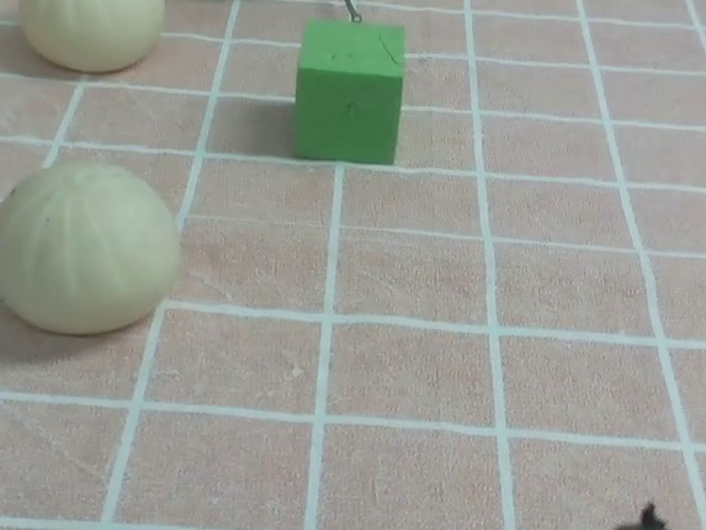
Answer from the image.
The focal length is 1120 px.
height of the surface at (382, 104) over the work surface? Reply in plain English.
Its height is 2.4 cm.
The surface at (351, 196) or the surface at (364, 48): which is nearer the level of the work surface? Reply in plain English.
It's the surface at (351, 196).
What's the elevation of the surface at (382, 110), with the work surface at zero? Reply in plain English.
Its height is 2.2 cm.
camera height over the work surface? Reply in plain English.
It's 22.3 cm up.
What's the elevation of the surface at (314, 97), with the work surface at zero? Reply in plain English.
Its height is 2.4 cm.
